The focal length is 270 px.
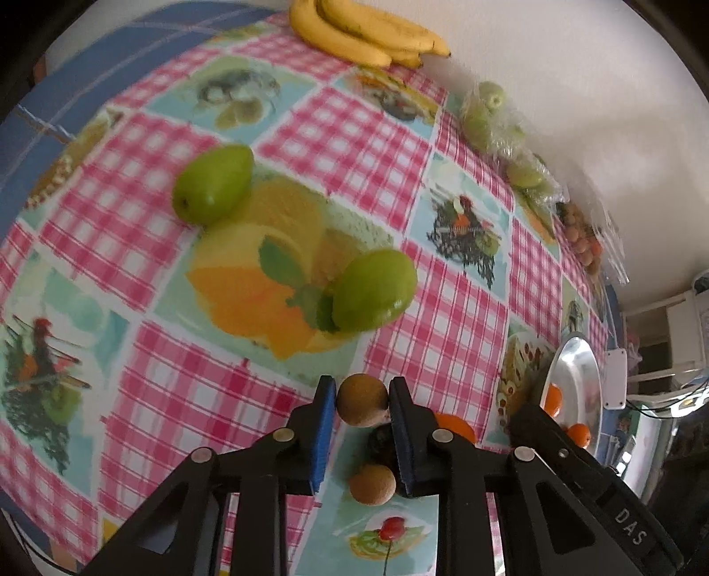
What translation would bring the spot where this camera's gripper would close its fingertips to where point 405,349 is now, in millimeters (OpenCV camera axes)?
(30, -10, 44)

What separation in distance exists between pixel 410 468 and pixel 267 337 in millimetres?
100

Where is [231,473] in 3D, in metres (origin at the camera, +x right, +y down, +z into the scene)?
(-0.037, 0.048, 0.064)

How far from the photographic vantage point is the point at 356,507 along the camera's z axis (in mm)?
136

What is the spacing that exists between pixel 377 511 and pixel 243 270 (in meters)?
0.17

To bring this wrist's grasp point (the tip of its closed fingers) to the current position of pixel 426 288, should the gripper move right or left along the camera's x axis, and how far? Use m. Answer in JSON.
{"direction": "right", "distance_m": 0.049}

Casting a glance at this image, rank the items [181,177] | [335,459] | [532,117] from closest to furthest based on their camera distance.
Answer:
1. [181,177]
2. [335,459]
3. [532,117]

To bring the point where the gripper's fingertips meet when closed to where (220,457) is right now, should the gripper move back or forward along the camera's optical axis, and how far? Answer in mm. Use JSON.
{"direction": "back", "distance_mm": 62}

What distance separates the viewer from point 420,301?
0.19 meters

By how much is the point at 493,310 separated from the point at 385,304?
0.13 m

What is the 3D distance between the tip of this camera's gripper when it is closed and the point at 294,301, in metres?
0.06

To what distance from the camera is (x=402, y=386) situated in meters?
0.11

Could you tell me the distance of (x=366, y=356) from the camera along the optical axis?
0.530ft

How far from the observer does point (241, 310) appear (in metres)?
0.14

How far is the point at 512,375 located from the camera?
0.717 ft

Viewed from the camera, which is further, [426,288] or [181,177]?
[426,288]

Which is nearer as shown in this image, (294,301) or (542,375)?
(294,301)

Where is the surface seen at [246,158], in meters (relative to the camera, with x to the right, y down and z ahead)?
(-0.064, -0.087, 0.126)

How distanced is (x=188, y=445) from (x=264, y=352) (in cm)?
6.7

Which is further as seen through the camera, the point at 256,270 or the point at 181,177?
the point at 256,270

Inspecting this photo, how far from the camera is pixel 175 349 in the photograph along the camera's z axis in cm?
11.6

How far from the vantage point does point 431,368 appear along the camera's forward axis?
7.10 inches

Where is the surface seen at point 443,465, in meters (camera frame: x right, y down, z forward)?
(0.025, 0.046, 0.070)

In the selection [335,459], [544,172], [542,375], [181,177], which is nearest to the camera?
[181,177]

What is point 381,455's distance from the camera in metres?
0.14

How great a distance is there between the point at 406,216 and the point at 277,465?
0.613ft
